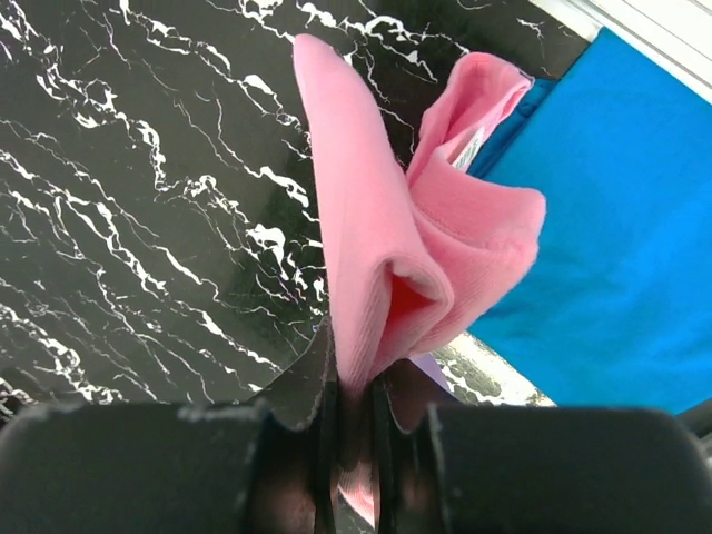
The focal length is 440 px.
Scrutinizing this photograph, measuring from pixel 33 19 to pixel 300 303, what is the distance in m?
0.361

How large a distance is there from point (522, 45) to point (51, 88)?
43.0 cm

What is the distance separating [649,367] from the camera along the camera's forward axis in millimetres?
299

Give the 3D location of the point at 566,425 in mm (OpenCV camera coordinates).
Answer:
(16, 12, 33)

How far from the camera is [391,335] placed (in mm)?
116

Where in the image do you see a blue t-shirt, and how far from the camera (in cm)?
(623, 223), 27.9 cm

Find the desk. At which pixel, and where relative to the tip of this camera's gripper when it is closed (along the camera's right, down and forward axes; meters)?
(134,200), offset (-0.225, -0.090, 0.283)

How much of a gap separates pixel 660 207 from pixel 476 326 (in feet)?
0.482

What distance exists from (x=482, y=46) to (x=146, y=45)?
28.2cm

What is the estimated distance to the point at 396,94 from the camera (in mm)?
321

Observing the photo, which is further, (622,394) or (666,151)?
(622,394)

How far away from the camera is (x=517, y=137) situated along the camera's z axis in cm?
28.1

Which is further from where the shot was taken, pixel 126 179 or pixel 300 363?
pixel 126 179

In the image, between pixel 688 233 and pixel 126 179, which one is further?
pixel 126 179

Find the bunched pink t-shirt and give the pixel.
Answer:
(373, 223)

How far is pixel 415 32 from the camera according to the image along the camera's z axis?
0.303 meters

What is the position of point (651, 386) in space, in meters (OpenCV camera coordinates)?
(0.204, 0.081, 0.303)

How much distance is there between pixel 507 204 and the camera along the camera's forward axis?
5.69 inches

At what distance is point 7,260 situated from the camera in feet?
1.721

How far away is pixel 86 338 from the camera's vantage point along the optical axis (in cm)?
52.4
